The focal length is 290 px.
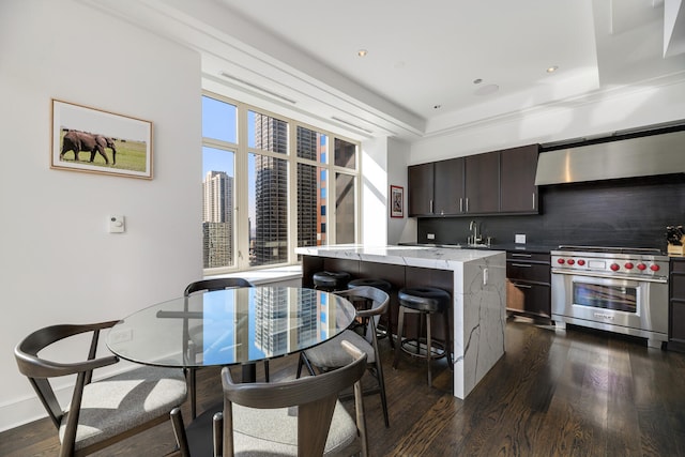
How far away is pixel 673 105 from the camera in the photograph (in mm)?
3066

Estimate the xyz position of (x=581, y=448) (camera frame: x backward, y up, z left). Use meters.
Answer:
(-1.59, -1.21, -1.31)

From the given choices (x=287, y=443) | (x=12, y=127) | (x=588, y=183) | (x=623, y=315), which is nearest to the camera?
(x=287, y=443)

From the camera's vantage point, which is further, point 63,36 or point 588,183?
point 588,183

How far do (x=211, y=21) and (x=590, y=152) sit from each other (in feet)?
13.9

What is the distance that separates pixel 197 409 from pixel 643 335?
410 cm

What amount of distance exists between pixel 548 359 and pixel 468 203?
244 cm

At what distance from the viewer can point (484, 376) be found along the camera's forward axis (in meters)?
2.37

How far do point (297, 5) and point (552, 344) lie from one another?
398cm

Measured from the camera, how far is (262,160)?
3914 mm

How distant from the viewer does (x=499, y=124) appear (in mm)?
4332

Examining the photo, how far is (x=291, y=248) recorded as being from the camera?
4258 mm

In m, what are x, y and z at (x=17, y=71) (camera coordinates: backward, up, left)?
(-1.83, 0.99, 2.05)

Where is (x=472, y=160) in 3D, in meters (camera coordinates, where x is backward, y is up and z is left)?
(-4.47, 1.05, -2.00)

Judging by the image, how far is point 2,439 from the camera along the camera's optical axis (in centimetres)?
170

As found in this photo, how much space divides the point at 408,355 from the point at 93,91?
3.33 m

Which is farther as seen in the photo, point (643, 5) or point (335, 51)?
point (335, 51)

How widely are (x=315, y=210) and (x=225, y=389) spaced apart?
12.6ft

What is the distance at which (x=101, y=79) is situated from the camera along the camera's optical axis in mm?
2131

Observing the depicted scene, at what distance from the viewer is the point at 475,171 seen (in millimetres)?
4438

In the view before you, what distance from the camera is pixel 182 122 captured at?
2.55 metres

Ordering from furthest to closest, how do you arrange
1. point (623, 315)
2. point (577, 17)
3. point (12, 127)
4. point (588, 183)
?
point (588, 183)
point (623, 315)
point (577, 17)
point (12, 127)
